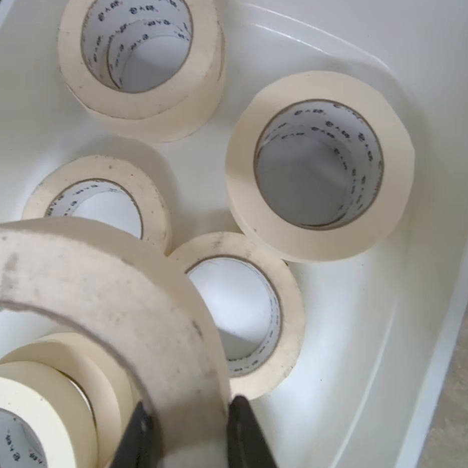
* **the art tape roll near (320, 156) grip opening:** 116 mm.
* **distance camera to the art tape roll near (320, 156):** 286 mm.
